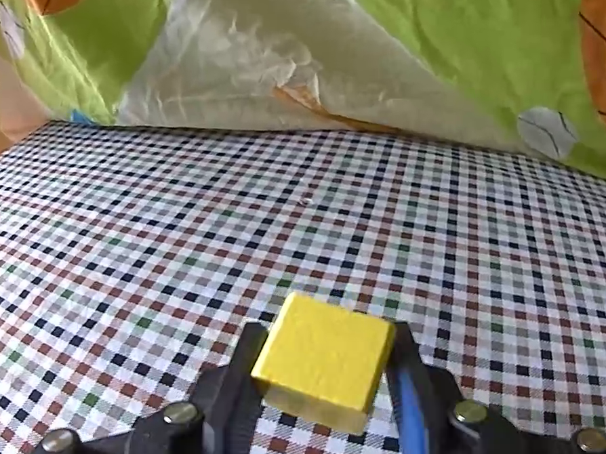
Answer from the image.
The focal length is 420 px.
**When the checked cloth located at (71, 287) is dragged toward the photo's centre, which side of it trails, right or left?**
left

**Using clock directions with 12 straight ahead, is the checked cloth located at (71, 287) nearer 3 o'clock or 9 o'clock for someone in front of the camera facing it?**
3 o'clock

